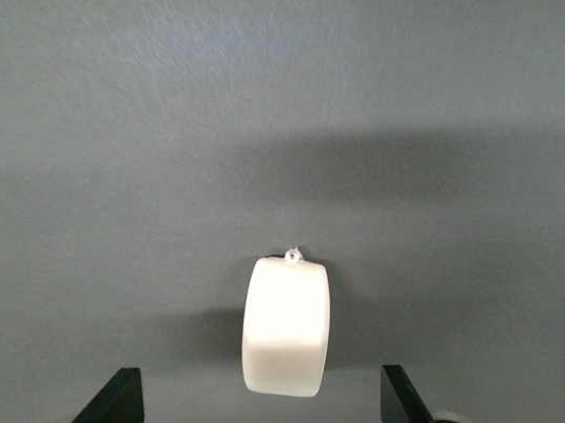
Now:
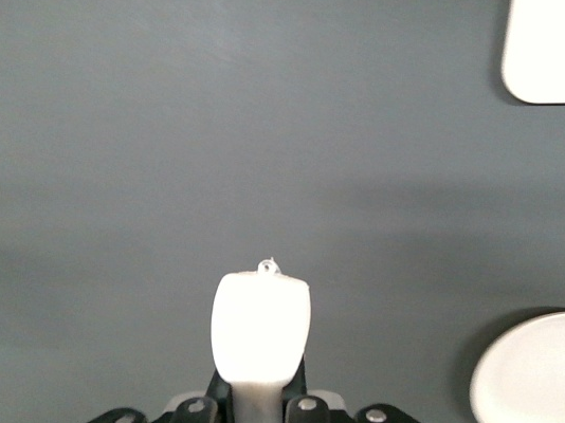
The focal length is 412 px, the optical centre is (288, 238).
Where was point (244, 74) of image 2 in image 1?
[390, 226]
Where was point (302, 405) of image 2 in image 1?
on the gripper
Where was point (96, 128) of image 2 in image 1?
[77, 340]
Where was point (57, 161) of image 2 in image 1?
[3, 400]
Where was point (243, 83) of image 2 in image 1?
[387, 243]
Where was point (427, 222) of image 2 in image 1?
out of view
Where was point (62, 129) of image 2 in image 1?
[8, 345]
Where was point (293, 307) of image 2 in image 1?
moved
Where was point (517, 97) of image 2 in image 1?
out of view
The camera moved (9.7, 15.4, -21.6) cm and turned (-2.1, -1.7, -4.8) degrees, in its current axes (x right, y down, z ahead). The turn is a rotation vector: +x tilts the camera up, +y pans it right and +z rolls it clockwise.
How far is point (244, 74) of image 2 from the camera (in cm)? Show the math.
Match in image 1: (390, 226)
Lens distortion: small
Without the rotation = (390, 226) rotated by (2.1, 1.7, 4.8) degrees = (405, 220)
Shift in x = 405 - 244 = 161 px
Pixels from centre = 405 - 288 = 117 px
Depth = (focal length * move right - pixels from centre * move ahead) / shift = (412 * 9.7 - 117 * (-21.6)) / 161 = (3996.4 - (-2527.2)) / 161 = 6523.6 / 161 = 40.5 cm
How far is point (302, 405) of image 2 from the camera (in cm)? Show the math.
Match in image 1: it moves with the camera, so can't triangulate
Depth by eye: about 11.9 cm
